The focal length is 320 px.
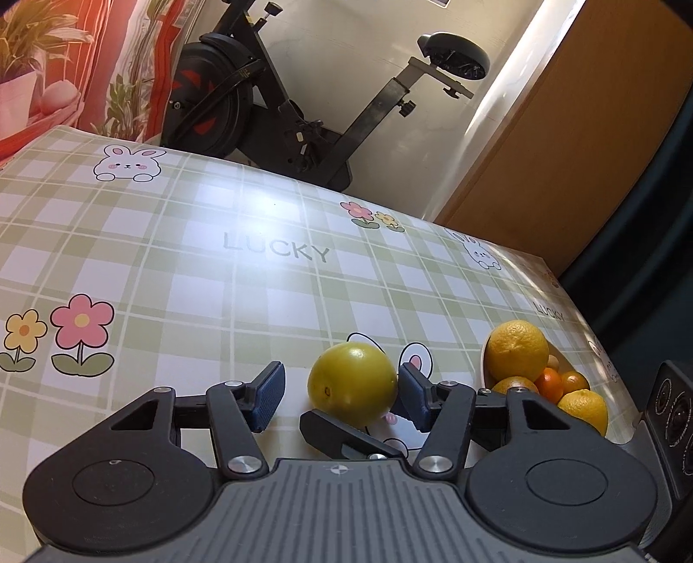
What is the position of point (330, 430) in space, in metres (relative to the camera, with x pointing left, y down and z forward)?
(0.004, 0.061, 0.134)

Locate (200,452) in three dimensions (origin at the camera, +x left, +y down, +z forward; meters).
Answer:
(0.065, 0.075, 0.128)

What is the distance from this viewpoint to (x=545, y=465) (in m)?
0.051

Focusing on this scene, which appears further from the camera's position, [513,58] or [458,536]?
[513,58]

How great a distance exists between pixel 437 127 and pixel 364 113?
0.460 meters

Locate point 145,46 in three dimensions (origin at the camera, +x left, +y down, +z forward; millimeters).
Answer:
(471, -597, 504)

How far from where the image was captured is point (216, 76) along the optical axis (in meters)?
0.811

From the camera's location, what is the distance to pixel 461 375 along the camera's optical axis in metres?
0.242

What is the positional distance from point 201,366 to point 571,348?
0.464m

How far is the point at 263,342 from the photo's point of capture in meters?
0.190

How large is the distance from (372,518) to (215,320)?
0.162 metres

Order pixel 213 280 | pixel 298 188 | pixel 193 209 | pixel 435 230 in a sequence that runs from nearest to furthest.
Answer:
pixel 213 280, pixel 193 209, pixel 298 188, pixel 435 230

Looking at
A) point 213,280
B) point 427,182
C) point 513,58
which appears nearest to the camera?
point 213,280

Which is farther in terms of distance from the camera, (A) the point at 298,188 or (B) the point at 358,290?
(A) the point at 298,188

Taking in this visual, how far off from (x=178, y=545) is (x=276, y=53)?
1.369 metres

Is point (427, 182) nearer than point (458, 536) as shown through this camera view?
No

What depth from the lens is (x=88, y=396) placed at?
4.61 inches

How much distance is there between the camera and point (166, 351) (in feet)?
0.513

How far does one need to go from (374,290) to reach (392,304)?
19mm

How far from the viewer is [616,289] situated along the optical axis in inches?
19.78

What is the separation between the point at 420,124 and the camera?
3.704 feet

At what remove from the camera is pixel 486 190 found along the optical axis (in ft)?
1.896

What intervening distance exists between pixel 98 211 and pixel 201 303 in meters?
0.123
